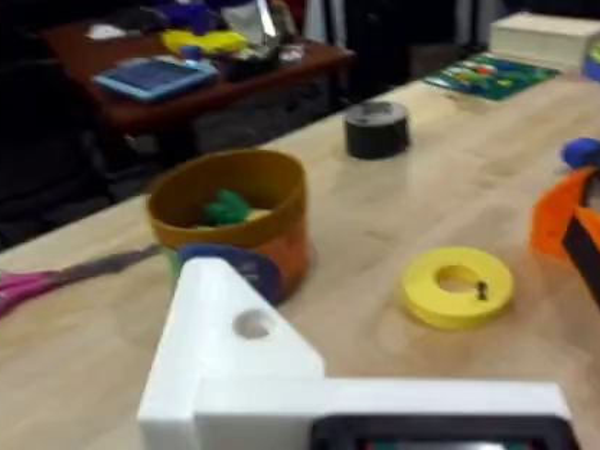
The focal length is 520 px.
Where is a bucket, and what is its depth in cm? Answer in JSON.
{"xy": [258, 173], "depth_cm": 52.0}
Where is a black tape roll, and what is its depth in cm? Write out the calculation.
Position in the image: (374, 118)
Opposite edges: (345, 133), (407, 127)
Size in the image = sqrt((407 - 345)**2 + (133 - 127)**2) = 62 px
Actual size ~ 8.0 cm
Depth = focal length * actual size / size in the image = 520 * 8.0 / 62 = 67.1 cm
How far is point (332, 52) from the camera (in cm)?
157.1
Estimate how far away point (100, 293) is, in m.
0.504
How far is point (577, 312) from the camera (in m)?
0.412
